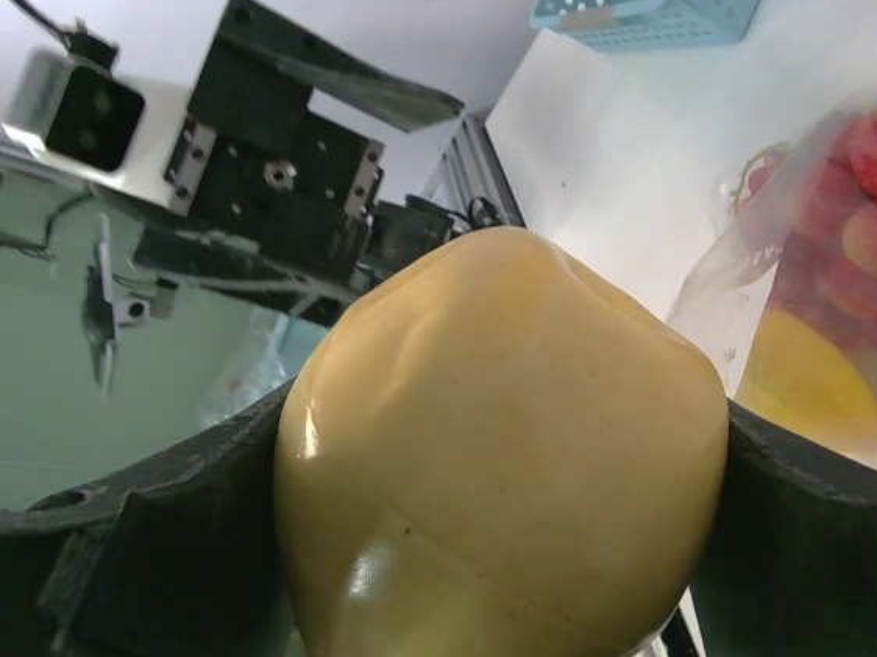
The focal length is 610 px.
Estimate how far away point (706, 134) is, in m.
0.464
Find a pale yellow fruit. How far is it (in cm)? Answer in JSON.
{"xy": [497, 479], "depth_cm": 8.0}
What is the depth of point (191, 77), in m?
0.740
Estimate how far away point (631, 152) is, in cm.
53.8
